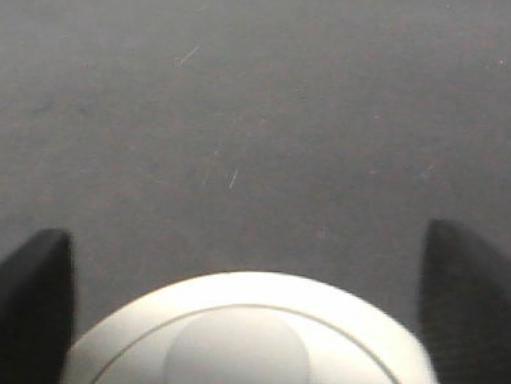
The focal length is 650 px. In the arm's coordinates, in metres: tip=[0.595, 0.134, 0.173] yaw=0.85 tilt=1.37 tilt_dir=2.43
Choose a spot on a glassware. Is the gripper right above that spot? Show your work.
Glassware: at (239, 370)
Where the gripper would land: (247, 286)
Error right in the picture ≈ 0.000 m
Error up in the picture ≈ -0.025 m
Picture right, in the arm's axes = (cos(yaw), sin(yaw)) = (cos(0.85), sin(0.85)) = (0.660, 0.751)
Picture up, in the arm's axes = (-sin(yaw), cos(yaw)) = (-0.751, 0.660)
Move = error right × picture right + error up × picture up = 0.000 × (0.660, 0.751) + (-0.025) × (-0.751, 0.660) = (0.019, -0.017) m
New position = tip + move = (0.595, 0.134) + (0.019, -0.017) = (0.614, 0.117) m
Distance to move = √(0.019² + (-0.017)²) = 0.025 m
Lined up (within 0.02 m)? 0.025 ≥ 0.02, so no
